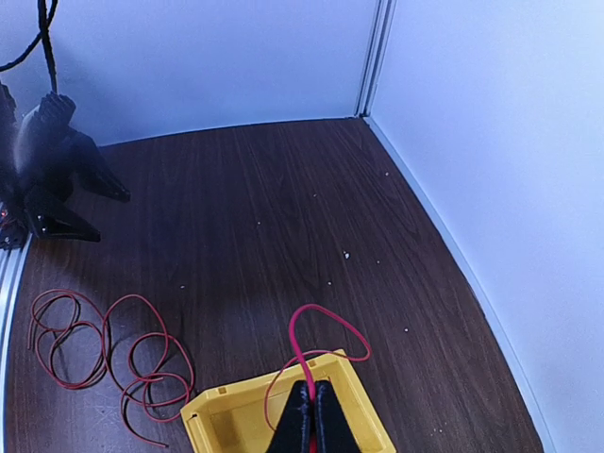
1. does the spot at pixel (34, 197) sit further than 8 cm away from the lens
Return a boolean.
true
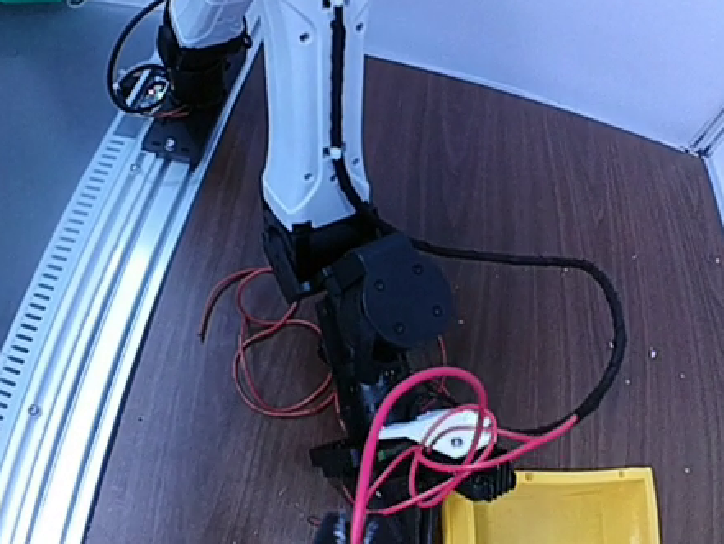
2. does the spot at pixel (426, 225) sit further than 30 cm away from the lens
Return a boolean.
true
